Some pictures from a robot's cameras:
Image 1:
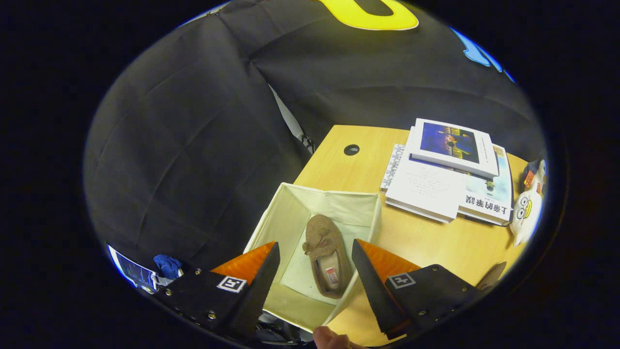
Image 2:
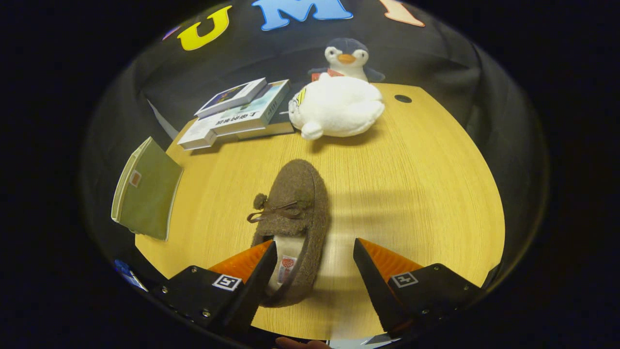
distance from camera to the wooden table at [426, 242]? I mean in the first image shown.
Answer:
263 millimetres
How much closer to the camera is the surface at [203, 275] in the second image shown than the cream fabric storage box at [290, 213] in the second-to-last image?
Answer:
269 millimetres
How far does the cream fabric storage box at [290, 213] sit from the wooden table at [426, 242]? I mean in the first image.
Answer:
315 millimetres
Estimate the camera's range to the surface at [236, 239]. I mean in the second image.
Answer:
235 millimetres
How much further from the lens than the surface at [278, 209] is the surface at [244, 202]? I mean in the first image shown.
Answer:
519 millimetres
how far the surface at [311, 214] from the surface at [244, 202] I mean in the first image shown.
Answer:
573 millimetres
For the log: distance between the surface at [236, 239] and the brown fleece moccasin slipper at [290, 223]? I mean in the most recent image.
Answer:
135 millimetres
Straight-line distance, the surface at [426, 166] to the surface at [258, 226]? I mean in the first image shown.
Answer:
385 millimetres
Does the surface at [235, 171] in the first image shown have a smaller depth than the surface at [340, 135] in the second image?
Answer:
no
